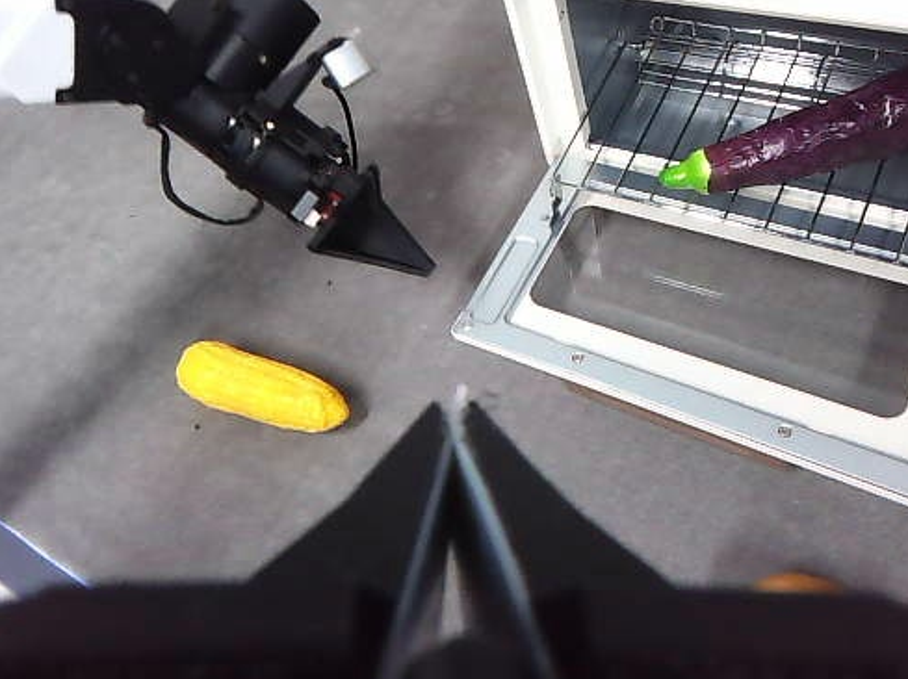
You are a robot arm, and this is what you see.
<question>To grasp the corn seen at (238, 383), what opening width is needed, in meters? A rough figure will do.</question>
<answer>It measures about 0.04 meters.</answer>
